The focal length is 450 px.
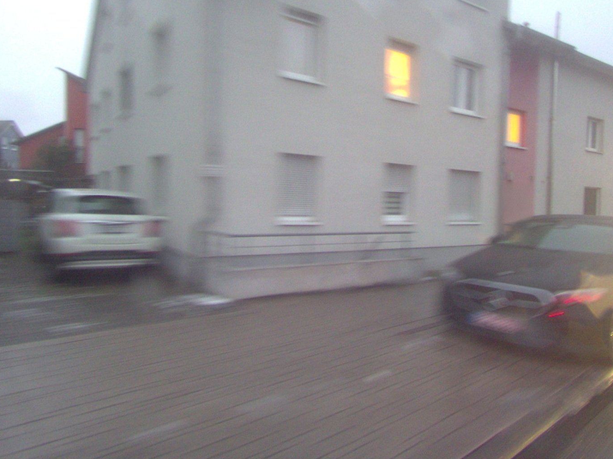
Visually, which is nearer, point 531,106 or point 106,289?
point 106,289

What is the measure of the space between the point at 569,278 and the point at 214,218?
206 inches

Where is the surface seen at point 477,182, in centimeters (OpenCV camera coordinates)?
(455, -122, 1200)

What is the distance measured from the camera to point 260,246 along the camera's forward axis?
27.3 ft

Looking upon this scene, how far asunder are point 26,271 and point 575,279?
871cm

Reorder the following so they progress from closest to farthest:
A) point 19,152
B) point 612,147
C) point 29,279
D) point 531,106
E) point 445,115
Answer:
point 29,279, point 445,115, point 531,106, point 612,147, point 19,152

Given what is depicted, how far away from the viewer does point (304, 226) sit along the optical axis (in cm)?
885

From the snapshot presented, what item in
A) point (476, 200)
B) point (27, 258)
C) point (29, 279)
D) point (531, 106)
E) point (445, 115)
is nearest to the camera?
point (29, 279)

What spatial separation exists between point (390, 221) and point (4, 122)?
59.4m

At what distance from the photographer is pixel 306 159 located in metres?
8.97

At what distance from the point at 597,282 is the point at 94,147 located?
57.2ft

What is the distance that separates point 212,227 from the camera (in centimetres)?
780

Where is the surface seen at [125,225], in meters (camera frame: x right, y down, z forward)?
(-3.09, -0.06, 7.52)

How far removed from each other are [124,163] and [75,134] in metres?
19.7

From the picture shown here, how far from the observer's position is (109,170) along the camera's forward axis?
14.5 meters

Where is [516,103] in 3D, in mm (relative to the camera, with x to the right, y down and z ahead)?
(6272, -3646, 13382)

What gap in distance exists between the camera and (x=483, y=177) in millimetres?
11933

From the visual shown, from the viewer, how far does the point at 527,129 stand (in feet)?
45.6

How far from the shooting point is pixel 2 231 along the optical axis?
1061 centimetres

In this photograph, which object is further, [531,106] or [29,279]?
[531,106]

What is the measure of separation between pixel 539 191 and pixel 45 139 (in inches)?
1259

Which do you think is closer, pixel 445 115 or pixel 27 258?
pixel 27 258

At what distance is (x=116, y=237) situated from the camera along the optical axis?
24.4 feet
